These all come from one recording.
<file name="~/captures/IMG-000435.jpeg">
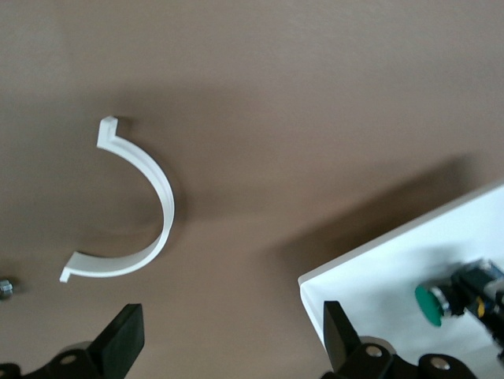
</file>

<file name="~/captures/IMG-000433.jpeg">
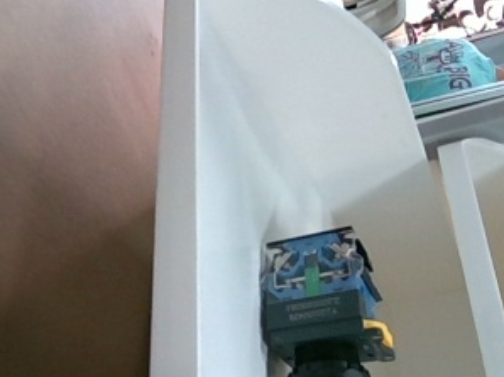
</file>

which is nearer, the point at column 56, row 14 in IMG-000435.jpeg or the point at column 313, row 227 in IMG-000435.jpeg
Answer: point at column 56, row 14 in IMG-000435.jpeg
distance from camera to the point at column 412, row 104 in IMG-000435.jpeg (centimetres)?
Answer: 31.4
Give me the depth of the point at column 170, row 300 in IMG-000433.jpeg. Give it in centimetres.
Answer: 15.6
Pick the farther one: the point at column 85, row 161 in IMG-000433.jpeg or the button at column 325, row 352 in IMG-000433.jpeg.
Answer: point at column 85, row 161 in IMG-000433.jpeg
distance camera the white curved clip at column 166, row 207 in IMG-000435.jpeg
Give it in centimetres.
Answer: 31.8
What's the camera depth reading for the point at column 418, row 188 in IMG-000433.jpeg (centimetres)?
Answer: 32.0
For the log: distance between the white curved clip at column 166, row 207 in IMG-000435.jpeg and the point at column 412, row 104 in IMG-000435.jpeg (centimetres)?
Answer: 27.6
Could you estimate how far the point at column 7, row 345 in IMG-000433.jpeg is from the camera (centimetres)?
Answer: 21.8
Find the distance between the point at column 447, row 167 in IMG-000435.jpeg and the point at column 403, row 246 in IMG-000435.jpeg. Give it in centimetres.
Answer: 12.3
